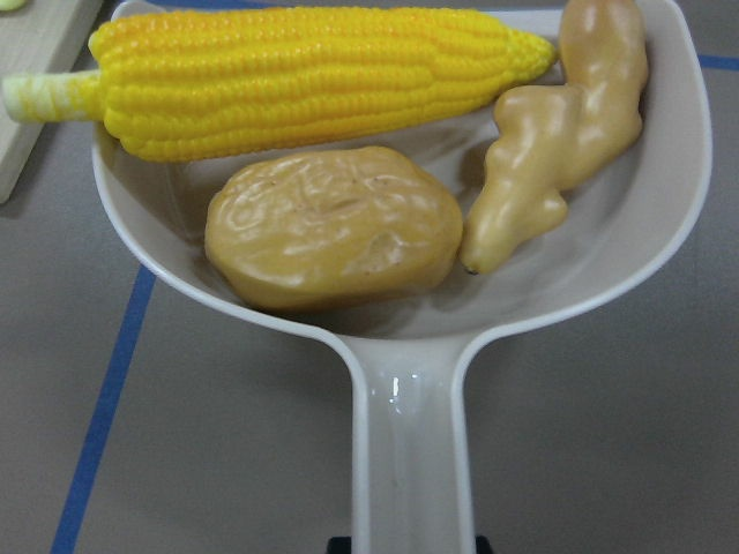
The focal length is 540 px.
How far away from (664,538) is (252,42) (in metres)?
0.26

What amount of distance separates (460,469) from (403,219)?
77 millimetres

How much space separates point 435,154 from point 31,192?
22.9 cm

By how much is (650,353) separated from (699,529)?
7.9 centimetres

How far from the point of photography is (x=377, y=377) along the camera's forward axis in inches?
5.81

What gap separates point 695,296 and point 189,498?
0.872 ft

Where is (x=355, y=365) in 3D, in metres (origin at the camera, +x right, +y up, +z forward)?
(-0.004, -0.023, 0.147)

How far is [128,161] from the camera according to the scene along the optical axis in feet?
0.62

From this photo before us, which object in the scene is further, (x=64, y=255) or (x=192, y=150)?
(x=64, y=255)

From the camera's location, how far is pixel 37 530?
9.35 inches

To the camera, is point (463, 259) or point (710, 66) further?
point (710, 66)

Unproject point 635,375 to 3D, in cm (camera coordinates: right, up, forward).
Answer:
(12.8, -4.6, 26.0)

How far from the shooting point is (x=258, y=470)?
0.25 meters

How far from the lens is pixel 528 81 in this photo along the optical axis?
0.22 m

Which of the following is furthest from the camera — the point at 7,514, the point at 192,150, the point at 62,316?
the point at 62,316

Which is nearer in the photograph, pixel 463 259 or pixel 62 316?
pixel 463 259

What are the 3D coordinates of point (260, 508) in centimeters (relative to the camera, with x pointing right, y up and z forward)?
(-4.9, -10.2, 24.0)

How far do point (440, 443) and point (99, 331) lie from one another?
0.667 feet

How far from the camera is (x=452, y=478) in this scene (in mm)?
134

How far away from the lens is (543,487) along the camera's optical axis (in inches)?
9.53

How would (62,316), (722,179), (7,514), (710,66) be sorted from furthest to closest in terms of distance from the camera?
(710,66)
(722,179)
(62,316)
(7,514)

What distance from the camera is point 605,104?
8.04 inches

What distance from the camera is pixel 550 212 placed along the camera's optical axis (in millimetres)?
204
